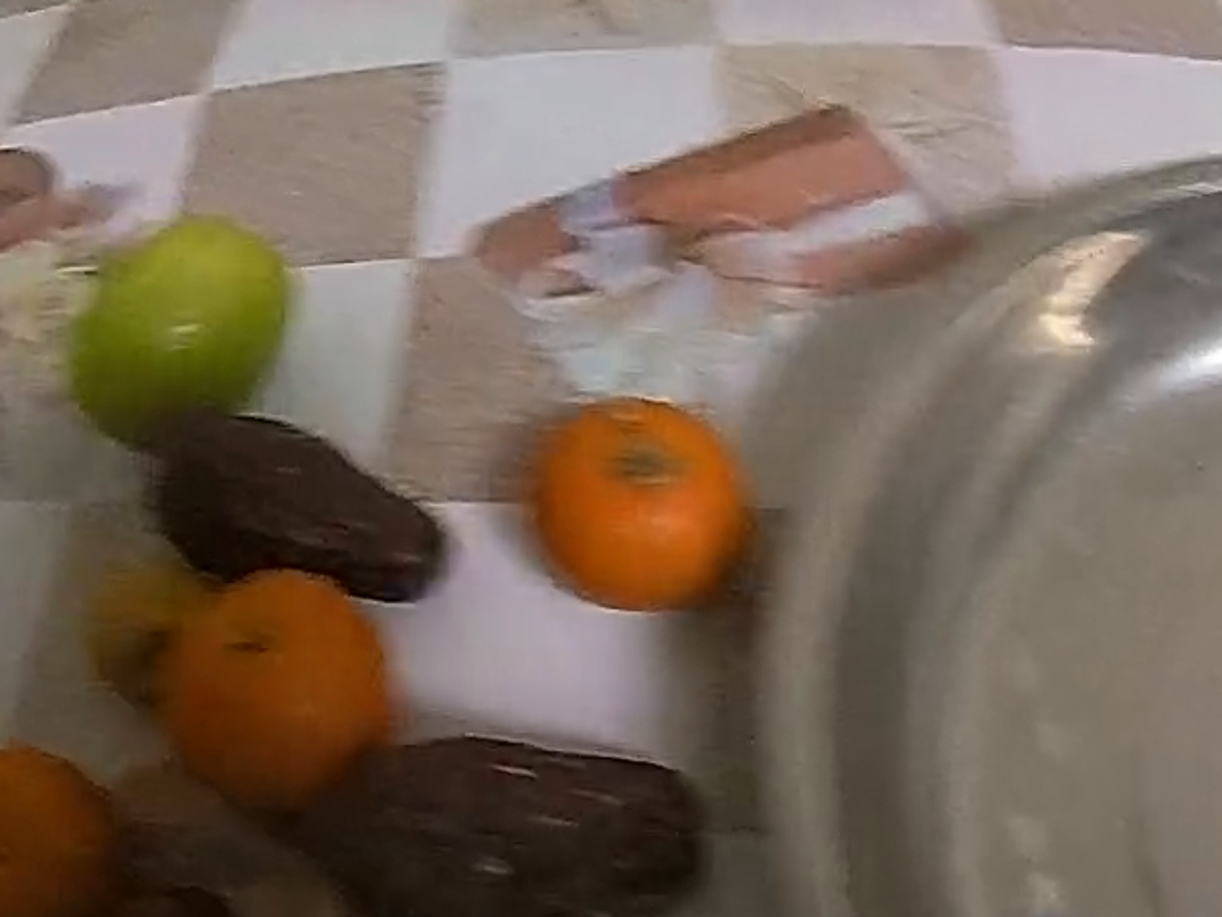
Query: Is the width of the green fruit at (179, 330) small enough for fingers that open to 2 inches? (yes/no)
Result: Yes
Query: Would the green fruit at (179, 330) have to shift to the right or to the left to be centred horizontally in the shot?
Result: Right
